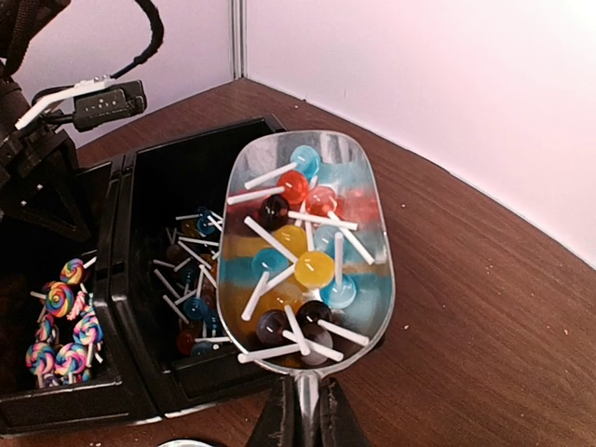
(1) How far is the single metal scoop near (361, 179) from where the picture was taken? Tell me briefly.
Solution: About 126 mm.
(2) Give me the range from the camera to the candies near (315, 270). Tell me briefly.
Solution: 113 mm, roughly.
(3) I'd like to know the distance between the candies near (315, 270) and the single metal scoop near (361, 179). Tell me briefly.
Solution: Estimated: 42 mm.
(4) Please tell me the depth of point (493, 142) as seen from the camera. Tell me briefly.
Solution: The camera is 419 mm from point (493, 142).
